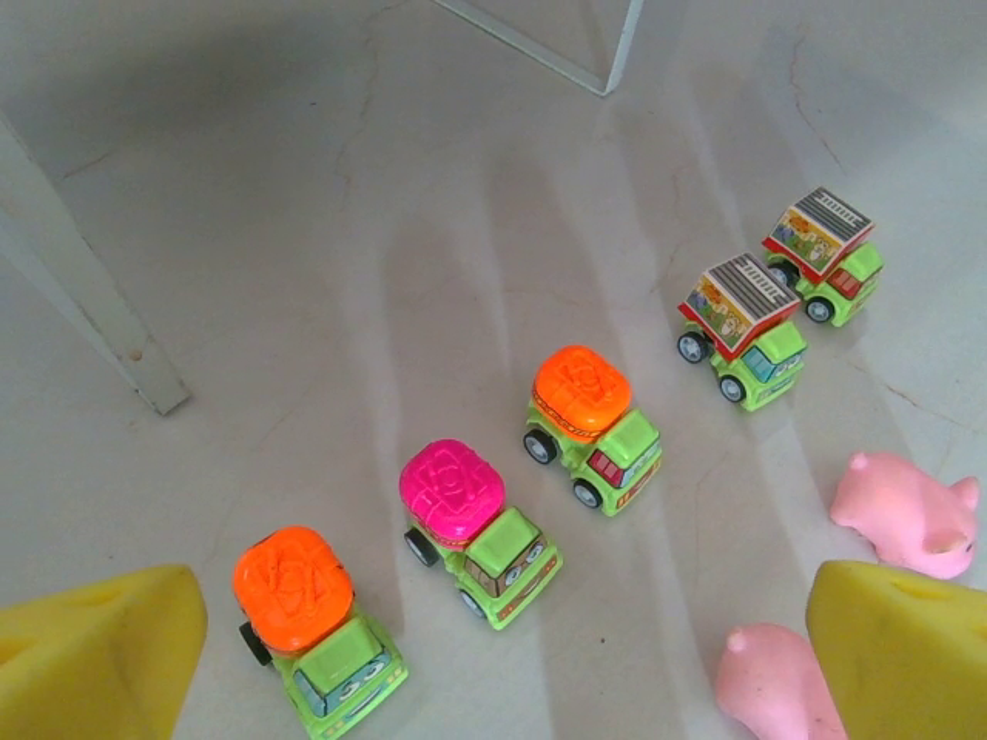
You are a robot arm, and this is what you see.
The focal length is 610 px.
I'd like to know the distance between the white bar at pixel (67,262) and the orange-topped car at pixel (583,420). They're about 145 millimetres apart.
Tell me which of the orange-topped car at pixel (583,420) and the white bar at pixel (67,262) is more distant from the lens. The orange-topped car, it's more distant.
